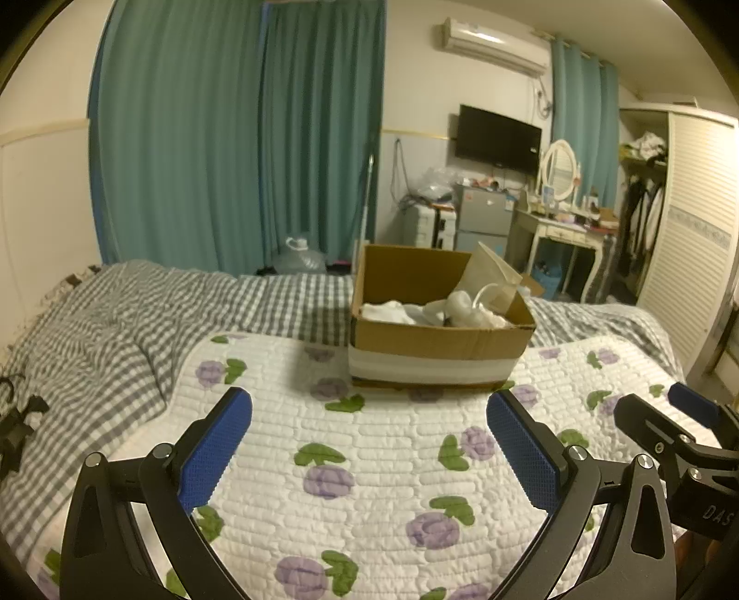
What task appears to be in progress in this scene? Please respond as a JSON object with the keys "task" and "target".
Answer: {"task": "handling items in or around a box with grippers", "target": "open cardboard box"}
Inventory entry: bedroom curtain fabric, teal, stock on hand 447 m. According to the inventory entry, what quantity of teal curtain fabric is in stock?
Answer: 447 m
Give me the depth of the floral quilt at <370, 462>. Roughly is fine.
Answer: Roughly 26 cm from the viewpoint.
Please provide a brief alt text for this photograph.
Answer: Robotic grippers facing an open box in a bedroom
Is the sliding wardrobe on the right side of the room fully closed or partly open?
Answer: The wardrobe is partly open, with hanging clothes visible inside.
